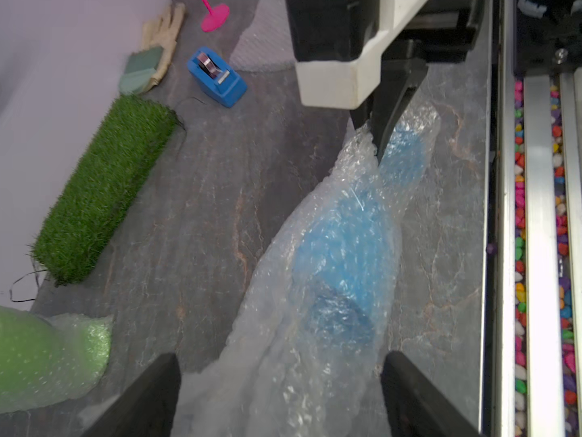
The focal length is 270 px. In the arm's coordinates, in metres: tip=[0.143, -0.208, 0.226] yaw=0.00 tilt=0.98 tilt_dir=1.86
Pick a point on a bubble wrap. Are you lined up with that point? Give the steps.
Bubble wrap: pixel (1, 359)
Spot straight below the gripper: (360, 358)
Error right in the picture: about -0.317 m
Error up in the picture: about 0.001 m
Picture right, in the arm's axes = (cos(yaw), sin(yaw)) = (cos(0.00), sin(0.00)) = (1.000, 0.000)
Picture up, in the arm's axes = (-sin(yaw), cos(yaw)) = (0.000, 1.000)
Move = error right * picture right + error up * picture up = -0.317 * (1.000, 0.000) + 0.001 * (0.000, 1.000) = (-0.317, 0.001) m
Goal = tip + move = (0.143, -0.208) + (-0.317, 0.001) = (-0.174, -0.207) m
Distance to move = sqrt((-0.317)^2 + 0.001^2) = 0.317 m
Lined up (within 0.02 m)? 0.317 >= 0.02, so no
